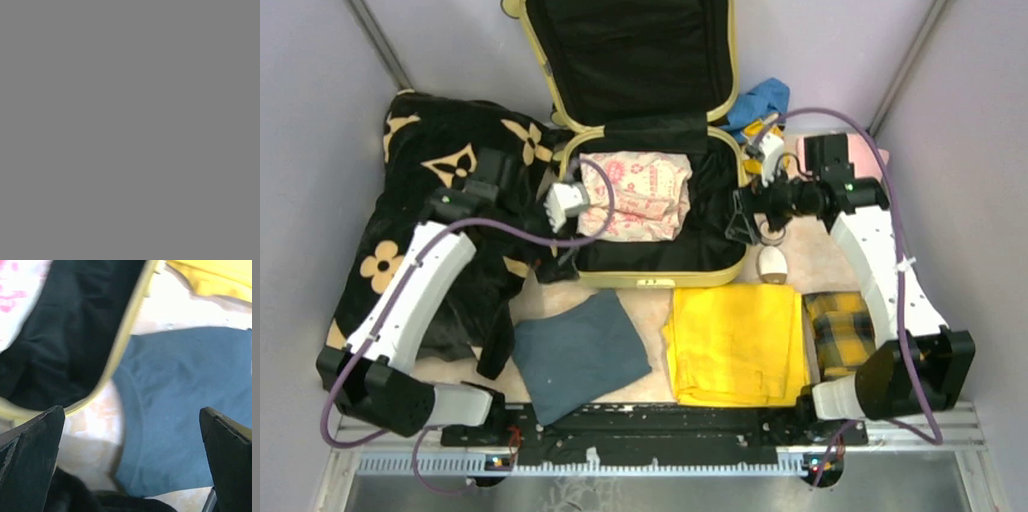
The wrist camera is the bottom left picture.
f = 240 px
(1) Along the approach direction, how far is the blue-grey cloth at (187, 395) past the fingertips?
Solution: Close to 12.0 cm.
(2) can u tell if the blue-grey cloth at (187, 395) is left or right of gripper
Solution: Going by the photo, right.
